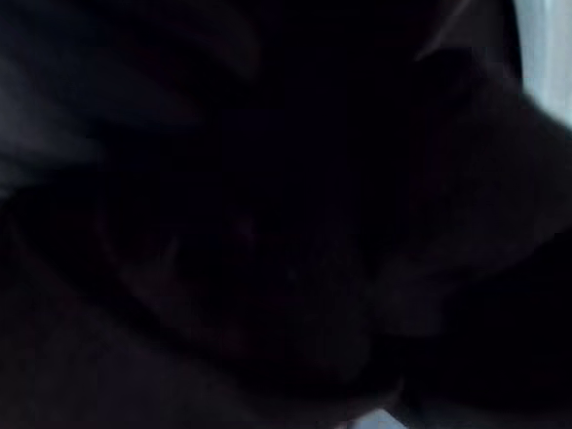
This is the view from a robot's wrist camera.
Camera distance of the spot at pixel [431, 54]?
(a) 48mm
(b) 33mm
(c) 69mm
c
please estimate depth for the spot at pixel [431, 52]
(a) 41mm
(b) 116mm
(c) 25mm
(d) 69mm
d
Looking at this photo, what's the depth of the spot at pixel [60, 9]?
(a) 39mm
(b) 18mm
a
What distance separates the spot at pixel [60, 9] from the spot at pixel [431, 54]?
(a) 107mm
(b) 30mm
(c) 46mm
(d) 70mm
d
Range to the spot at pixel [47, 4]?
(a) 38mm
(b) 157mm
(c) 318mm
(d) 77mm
a
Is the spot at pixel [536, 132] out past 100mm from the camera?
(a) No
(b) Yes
a
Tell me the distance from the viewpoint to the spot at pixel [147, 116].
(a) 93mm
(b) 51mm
b
